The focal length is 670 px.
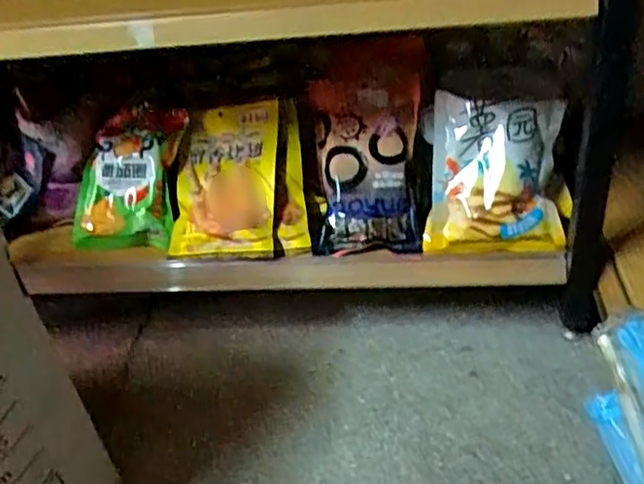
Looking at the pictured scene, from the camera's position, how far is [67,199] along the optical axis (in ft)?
3.001

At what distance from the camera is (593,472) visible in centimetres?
73.0

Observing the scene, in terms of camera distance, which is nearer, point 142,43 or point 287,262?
point 142,43

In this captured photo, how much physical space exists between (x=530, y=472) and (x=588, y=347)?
21.0 centimetres

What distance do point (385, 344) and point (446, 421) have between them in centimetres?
14.1

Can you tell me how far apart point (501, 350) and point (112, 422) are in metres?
0.558

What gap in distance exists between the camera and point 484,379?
868mm

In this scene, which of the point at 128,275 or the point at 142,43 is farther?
the point at 128,275

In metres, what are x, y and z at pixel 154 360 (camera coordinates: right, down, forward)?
(-0.248, 0.175, 0.986)

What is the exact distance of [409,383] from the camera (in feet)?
2.800

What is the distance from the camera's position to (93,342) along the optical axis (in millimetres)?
991

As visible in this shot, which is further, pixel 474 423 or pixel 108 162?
pixel 108 162

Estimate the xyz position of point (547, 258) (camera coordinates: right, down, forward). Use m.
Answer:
(0.279, 0.020, 0.829)

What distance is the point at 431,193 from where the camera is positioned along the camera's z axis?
2.851 ft

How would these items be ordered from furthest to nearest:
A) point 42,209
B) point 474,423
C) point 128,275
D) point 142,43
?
1. point 42,209
2. point 128,275
3. point 474,423
4. point 142,43

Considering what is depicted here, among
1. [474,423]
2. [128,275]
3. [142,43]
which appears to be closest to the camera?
[142,43]

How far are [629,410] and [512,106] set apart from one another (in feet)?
1.397

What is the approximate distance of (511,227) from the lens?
829 mm

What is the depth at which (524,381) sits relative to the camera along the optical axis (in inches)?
33.65

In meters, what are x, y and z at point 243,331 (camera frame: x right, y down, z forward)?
(-0.111, 0.126, 0.938)

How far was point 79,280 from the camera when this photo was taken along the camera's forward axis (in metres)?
0.918

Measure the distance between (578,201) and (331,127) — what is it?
33.1cm

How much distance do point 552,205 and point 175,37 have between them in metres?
0.519
